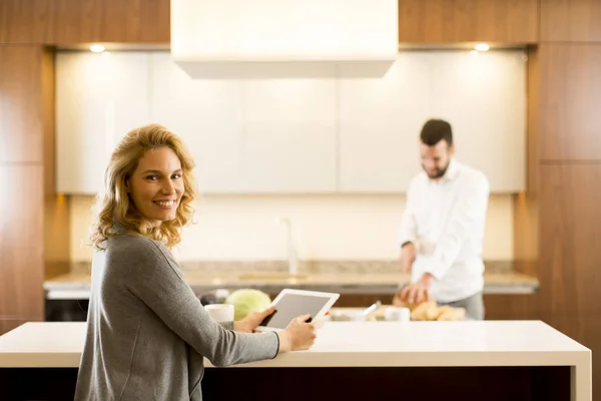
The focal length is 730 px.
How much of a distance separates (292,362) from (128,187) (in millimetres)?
663

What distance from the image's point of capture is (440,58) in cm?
460

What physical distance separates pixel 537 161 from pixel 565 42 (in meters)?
0.74

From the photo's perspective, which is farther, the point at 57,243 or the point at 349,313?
the point at 57,243

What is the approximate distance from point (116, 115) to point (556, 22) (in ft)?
9.11

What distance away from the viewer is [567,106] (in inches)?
174

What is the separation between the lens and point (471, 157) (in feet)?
15.1

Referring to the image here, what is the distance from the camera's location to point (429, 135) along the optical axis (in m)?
4.36

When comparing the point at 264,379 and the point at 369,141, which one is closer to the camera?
the point at 264,379

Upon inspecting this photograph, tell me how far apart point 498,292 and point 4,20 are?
342 cm

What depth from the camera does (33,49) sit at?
14.6ft

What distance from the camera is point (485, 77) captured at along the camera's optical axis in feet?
15.1

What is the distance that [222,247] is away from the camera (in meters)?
5.06

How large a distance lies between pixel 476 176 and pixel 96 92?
2415 mm

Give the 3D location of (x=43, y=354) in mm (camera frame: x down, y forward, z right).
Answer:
(432, 2045, -721)

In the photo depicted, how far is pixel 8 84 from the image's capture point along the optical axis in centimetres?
445

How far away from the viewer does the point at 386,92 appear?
4.62 m

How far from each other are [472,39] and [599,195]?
1221 mm

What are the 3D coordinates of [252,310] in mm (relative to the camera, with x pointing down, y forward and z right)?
(377, 2502, -163)

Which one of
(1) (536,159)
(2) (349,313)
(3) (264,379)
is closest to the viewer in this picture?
(3) (264,379)

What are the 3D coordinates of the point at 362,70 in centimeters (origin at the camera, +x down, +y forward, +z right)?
(-49, 275, 23)

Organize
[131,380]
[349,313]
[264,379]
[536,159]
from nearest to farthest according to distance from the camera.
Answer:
[131,380] < [264,379] < [349,313] < [536,159]

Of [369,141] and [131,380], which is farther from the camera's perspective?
[369,141]
